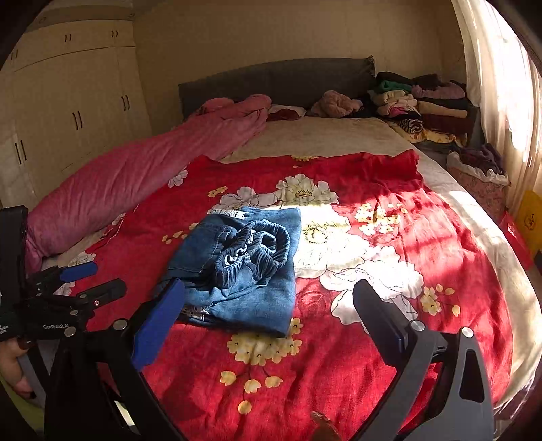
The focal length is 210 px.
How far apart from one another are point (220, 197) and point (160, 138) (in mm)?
454

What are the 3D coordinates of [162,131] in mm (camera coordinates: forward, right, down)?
(2465, -1497, -1302)

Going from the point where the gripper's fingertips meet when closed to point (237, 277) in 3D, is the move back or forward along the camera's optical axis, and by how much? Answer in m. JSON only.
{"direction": "forward", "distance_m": 0.114}

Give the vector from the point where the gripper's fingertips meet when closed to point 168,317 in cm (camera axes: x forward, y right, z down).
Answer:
(-4.3, -5.0, 0.9)

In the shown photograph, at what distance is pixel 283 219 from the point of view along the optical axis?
0.346 m

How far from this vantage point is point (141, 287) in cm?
29.4

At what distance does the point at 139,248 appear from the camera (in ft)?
1.271

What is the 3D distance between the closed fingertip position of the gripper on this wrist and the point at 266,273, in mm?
134

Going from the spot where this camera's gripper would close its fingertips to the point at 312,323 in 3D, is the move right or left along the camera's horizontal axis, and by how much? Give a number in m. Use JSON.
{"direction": "right", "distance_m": 0.050}

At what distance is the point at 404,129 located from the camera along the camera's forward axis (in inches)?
47.81

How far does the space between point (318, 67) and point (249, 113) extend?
927 millimetres

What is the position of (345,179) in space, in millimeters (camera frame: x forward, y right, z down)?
(494, 194, -110)

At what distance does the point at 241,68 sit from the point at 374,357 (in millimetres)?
2394

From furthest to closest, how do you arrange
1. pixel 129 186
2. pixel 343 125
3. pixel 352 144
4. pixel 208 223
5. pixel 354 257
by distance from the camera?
pixel 343 125 > pixel 352 144 > pixel 129 186 > pixel 208 223 > pixel 354 257

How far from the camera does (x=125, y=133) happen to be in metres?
2.008

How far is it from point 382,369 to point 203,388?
0.195m

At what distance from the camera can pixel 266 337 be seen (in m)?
0.217

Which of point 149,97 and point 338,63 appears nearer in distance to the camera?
point 338,63

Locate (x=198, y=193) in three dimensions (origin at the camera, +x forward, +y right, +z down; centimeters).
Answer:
(50.5, -17.9, -7.5)

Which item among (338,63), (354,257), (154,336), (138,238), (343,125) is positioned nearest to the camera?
(154,336)

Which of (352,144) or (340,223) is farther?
(352,144)

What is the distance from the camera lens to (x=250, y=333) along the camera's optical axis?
0.729ft

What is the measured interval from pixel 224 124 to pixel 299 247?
3.143ft

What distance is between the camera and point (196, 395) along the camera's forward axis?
162mm

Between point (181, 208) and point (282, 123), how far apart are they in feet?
4.192

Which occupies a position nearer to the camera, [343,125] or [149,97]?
[343,125]

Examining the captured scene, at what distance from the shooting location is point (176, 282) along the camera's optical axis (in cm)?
10.2
